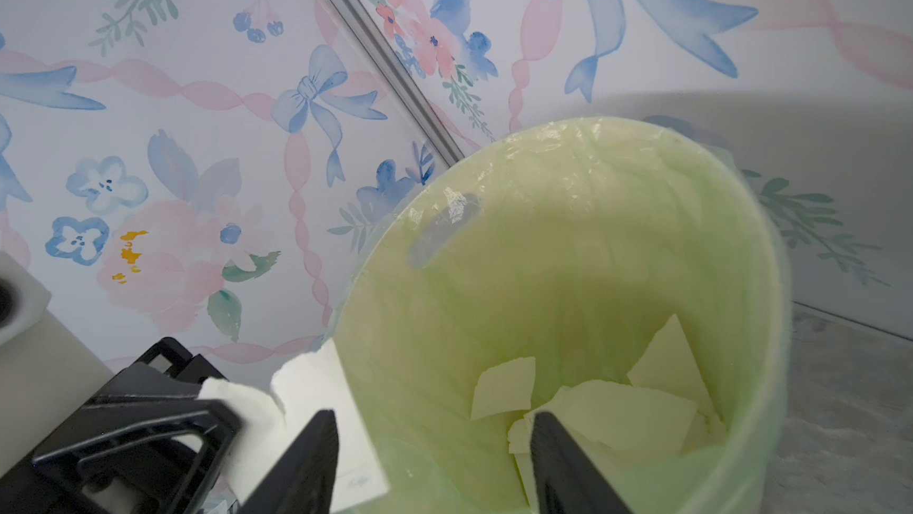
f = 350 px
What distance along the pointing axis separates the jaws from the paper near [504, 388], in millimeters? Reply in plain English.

The along-axis distance from the fingertips to the paper near [504, 388] works out to 201 mm.

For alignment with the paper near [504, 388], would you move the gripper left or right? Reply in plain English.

With the gripper as reference, the paper near [504, 388] sits to the right.

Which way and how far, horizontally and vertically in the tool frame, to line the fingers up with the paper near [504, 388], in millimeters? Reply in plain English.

The sideways and vertical offset from the gripper's axis to the paper near [504, 388] is 63 mm right and 221 mm down.

